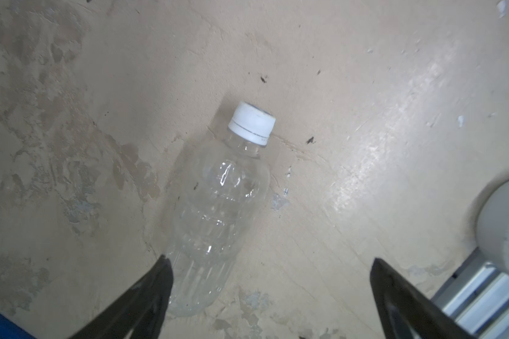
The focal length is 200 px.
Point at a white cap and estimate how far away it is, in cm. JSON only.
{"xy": [251, 124], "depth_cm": 13.9}
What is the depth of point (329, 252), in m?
0.200
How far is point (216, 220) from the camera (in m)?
0.136
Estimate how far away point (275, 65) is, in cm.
17.4
